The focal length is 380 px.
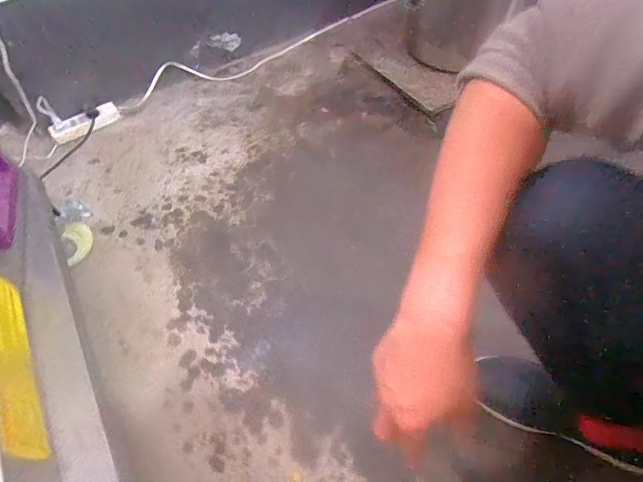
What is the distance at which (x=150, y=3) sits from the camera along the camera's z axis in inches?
50.27

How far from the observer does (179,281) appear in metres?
0.81

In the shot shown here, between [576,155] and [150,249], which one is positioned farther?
[150,249]

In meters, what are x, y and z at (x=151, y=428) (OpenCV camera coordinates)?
(-0.284, 0.313, 0.638)

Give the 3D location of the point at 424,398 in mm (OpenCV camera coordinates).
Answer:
(88, 134, 325)

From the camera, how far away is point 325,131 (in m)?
1.08

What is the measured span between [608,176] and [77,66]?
1.28 m

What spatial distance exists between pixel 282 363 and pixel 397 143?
67.1 cm

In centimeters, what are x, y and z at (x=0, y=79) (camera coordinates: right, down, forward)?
(-82.2, -41.5, 98.1)

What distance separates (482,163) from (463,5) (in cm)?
68.5

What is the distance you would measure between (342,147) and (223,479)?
33.23 inches

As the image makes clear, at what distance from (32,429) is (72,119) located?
972mm

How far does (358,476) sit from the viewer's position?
0.59 m

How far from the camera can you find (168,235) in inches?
35.09

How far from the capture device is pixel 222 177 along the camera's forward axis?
0.99 meters

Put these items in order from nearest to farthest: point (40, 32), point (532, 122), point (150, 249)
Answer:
point (532, 122) < point (150, 249) < point (40, 32)

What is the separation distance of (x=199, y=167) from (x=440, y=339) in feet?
2.86

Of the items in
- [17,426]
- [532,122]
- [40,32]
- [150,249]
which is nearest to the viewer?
[532,122]

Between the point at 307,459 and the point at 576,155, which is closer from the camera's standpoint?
the point at 576,155

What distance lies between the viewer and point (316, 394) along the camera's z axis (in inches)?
26.11

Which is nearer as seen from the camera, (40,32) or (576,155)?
(576,155)

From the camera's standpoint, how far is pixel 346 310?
750 mm

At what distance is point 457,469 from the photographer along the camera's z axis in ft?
1.96
